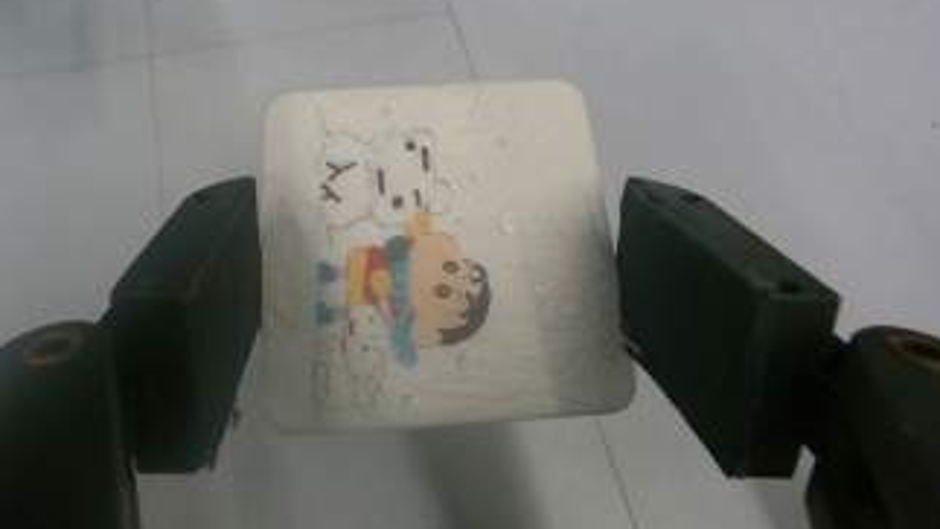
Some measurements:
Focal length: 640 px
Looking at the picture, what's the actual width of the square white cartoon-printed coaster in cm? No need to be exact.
5 cm
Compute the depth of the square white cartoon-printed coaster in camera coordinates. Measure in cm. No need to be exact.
9 cm
